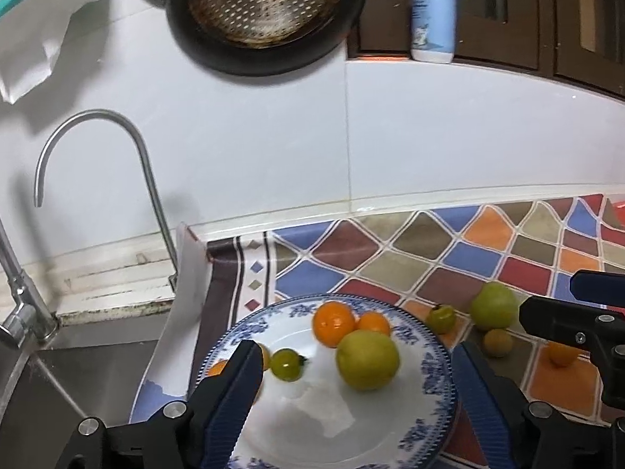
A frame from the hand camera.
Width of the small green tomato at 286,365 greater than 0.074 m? No
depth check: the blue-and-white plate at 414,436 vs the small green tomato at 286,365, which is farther The small green tomato
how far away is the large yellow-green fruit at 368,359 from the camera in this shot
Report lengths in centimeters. Approximately 23.5 cm
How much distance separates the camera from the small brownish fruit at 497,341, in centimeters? Approximately 27.2 cm
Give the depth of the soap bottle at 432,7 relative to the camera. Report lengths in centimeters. Approximately 32.4 cm
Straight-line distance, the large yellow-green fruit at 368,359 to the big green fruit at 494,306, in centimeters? Approximately 13.3 cm
